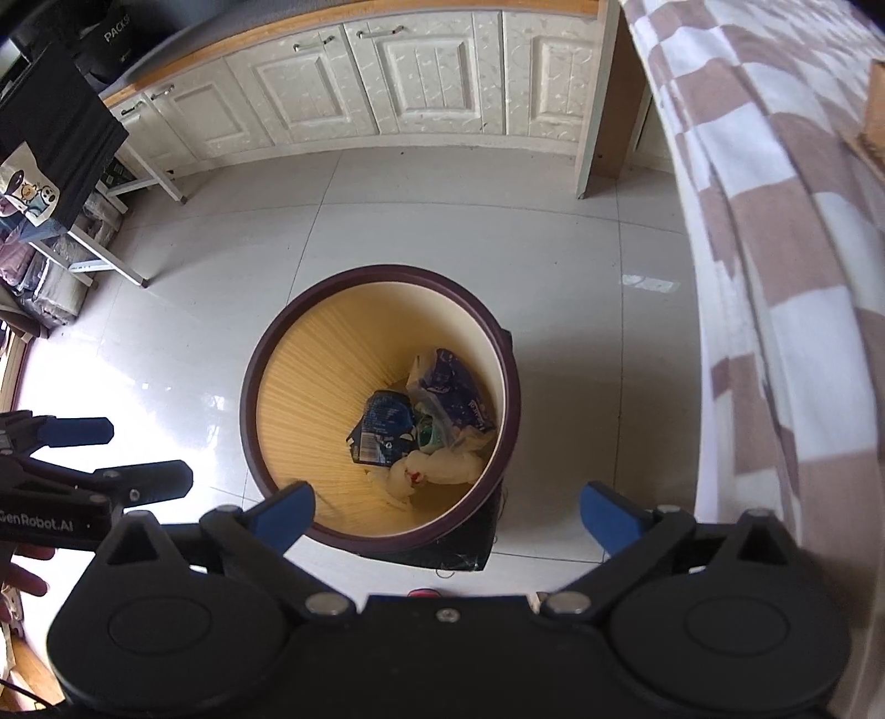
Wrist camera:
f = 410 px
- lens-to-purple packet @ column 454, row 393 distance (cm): 49.0
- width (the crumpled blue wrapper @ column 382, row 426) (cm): 8.8
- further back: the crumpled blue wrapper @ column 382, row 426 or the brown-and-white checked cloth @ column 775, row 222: crumpled blue wrapper
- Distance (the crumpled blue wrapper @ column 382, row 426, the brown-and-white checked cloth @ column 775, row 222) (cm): 49.4
